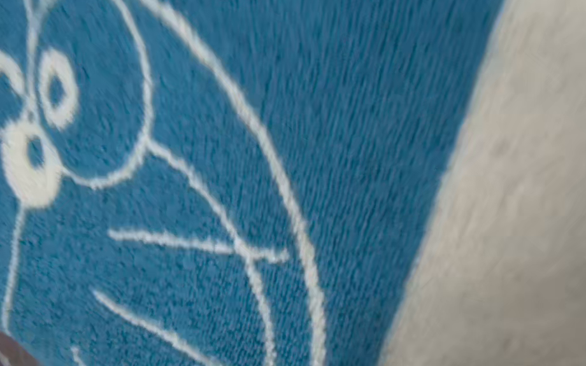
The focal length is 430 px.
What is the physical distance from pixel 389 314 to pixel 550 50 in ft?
0.20

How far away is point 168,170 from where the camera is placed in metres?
0.12

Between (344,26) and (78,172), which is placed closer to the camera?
(344,26)

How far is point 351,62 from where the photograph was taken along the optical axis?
0.302 ft

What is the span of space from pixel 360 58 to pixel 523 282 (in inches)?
2.21

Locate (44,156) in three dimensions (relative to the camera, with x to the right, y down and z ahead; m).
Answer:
(-0.076, -0.007, 0.140)

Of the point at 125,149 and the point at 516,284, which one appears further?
the point at 125,149

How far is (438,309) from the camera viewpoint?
0.10 m

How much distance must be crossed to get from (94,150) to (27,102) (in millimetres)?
29

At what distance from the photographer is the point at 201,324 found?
12.4cm

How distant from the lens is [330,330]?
0.351 ft

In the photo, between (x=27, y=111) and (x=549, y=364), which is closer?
(x=549, y=364)

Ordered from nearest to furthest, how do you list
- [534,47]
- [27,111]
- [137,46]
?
1. [534,47]
2. [137,46]
3. [27,111]

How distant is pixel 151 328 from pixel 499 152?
0.355 ft

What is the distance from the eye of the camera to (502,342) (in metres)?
0.09

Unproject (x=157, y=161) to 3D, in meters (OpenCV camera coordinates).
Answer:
(-0.036, -0.005, 0.120)

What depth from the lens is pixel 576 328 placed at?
0.273 feet

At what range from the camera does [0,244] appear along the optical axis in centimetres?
15.5

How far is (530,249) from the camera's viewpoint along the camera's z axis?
0.09 m

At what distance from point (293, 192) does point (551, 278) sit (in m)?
0.06

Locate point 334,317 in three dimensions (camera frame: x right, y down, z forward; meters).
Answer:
(0.011, 0.032, 0.106)

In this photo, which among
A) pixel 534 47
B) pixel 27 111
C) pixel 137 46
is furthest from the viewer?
pixel 27 111

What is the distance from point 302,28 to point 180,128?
0.04m
